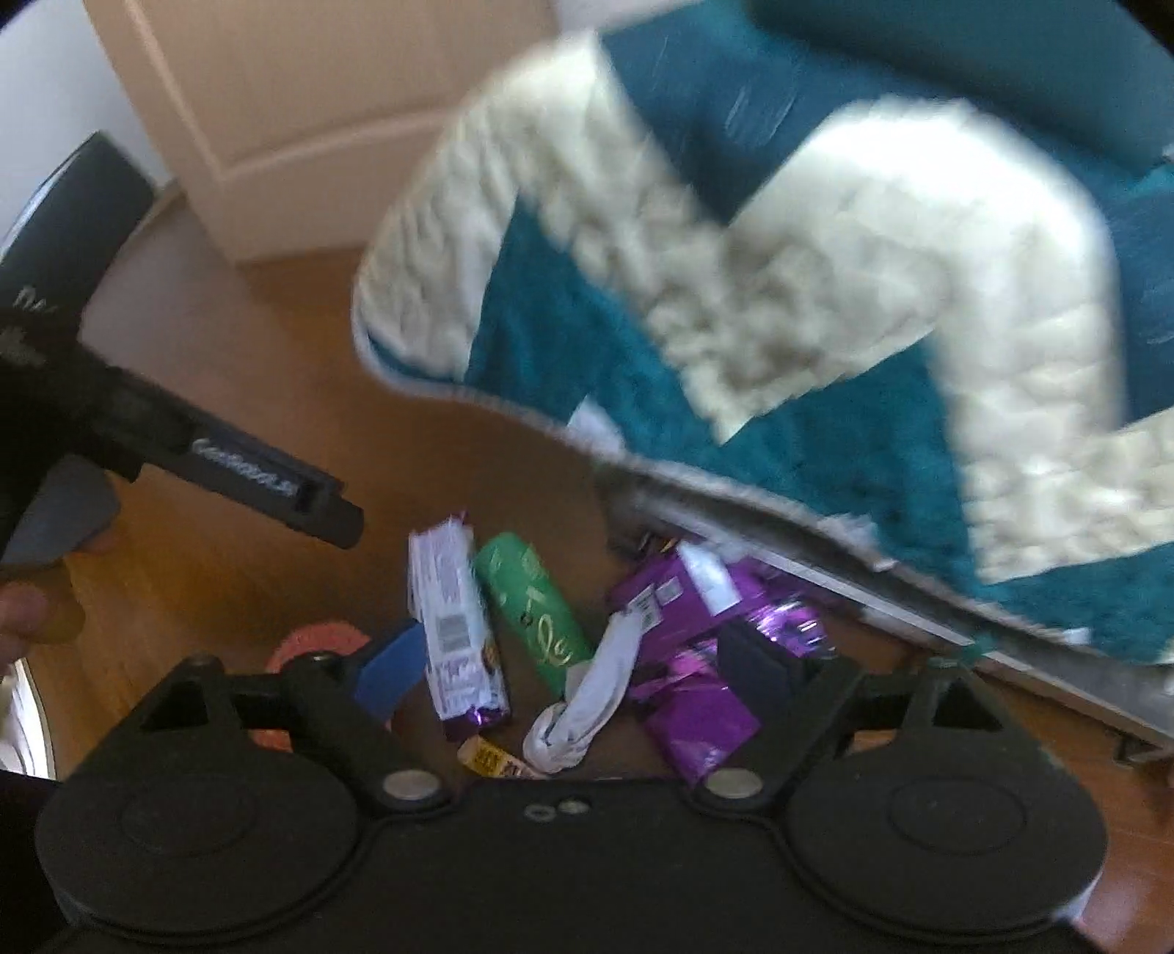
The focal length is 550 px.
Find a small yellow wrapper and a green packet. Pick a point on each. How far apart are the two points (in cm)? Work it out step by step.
Small yellow wrapper: pixel (491, 759), depth ~ 38.6 cm
Green packet: pixel (531, 605), depth ~ 41.1 cm
Gap in the image plane ~ 12.4 cm
Depth gap = 41.1 - 38.6 = 2.5 cm
Total distance = sqrt(gap in the image plane**2 + depth gap**2) = sqrt(12.4**2 + 2.5**2) = 12.6 cm
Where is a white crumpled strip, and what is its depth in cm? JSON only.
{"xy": [587, 704], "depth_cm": 35.4}
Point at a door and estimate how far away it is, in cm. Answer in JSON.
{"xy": [293, 110], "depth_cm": 57.3}
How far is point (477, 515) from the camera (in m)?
0.505
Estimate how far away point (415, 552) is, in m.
0.450
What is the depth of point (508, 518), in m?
0.498
